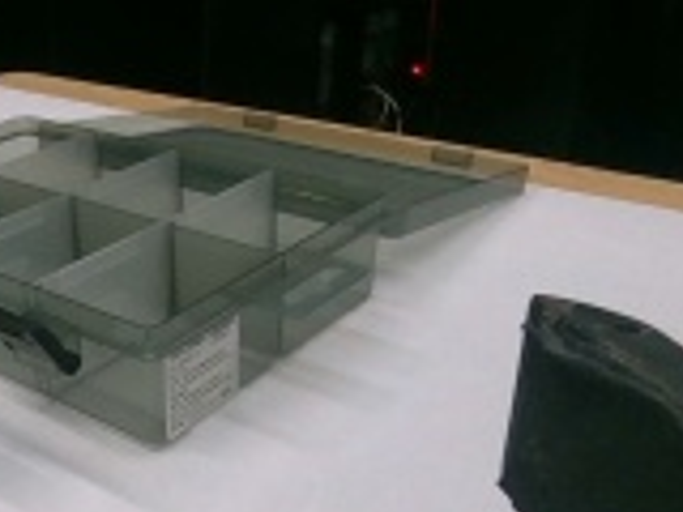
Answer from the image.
In this image, which is closer: pixel 155,480 or pixel 224,14? Use a full sentence.

Comparing pixel 155,480 and pixel 224,14, the smaller distance from the camera belongs to pixel 155,480.

In this image, is pixel 168,206 over 24 cm away from the camera?

Yep.

How much distance separates the camera from pixel 27,36? No need to be exact. Use a full sentence.

Pixel 27,36 appears at a camera distance of 135 cm.

the depth at the box seen at 194,364? No need to be exact. Use a full sentence.

The box seen at 194,364 lies at roughly 26 cm from the camera.

Tell me the distance from the camera to pixel 283,420. No need to be exact. Use a full sentence.

The camera sees pixel 283,420 at a depth of 28 cm.

The box seen at 194,364 to pixel 224,14, how far? No need to be exact. Use a full sentence.

The distance separating the box seen at 194,364 and pixel 224,14 is roughly 142 cm.

